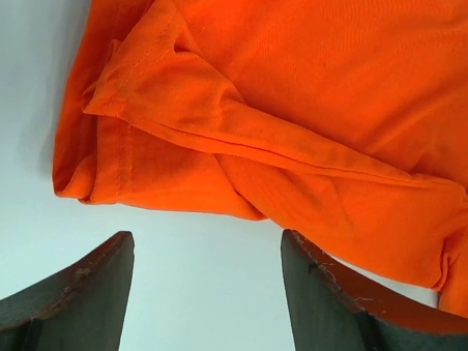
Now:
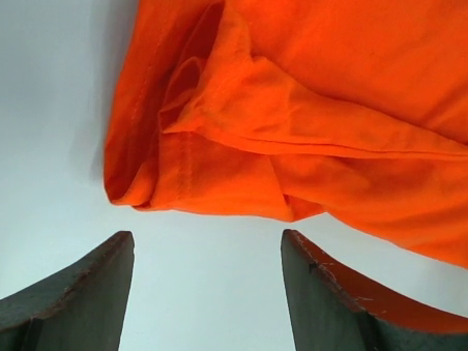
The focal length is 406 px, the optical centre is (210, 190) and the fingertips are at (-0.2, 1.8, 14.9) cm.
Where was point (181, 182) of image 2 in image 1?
[122, 177]
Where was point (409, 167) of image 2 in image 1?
[352, 185]
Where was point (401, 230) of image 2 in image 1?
[344, 243]
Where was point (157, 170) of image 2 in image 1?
[96, 163]
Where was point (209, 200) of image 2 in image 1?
[153, 196]
